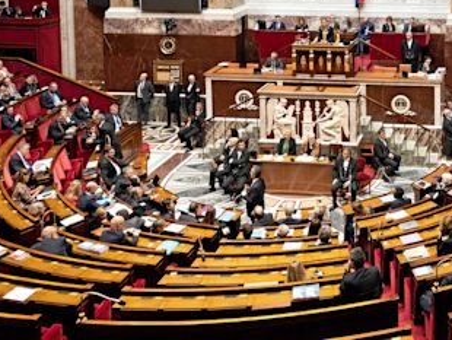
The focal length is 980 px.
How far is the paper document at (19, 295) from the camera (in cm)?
1072.3
